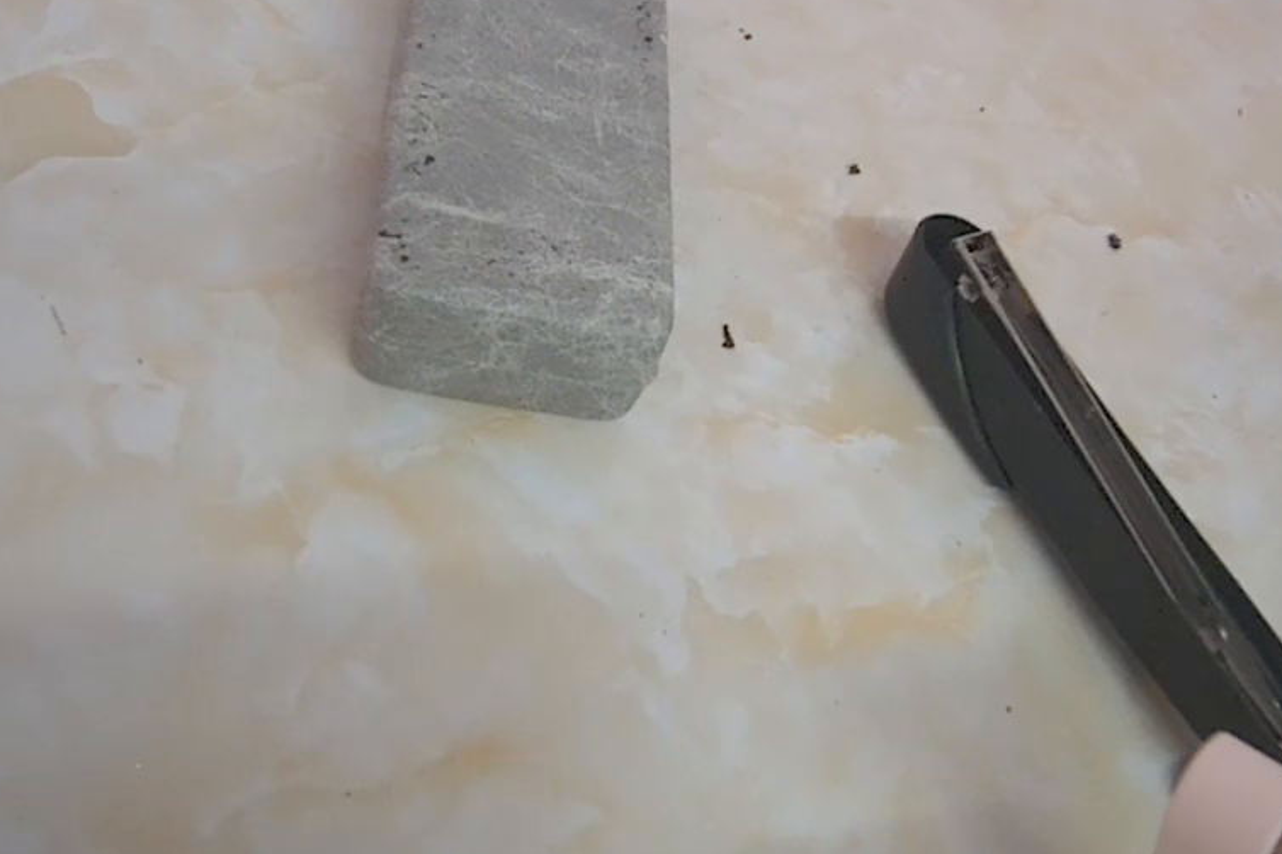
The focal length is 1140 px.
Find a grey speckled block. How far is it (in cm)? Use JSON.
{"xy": [521, 276], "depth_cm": 23.8}
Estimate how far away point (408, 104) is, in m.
0.255
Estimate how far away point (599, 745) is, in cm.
22.4
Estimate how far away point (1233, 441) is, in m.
0.331
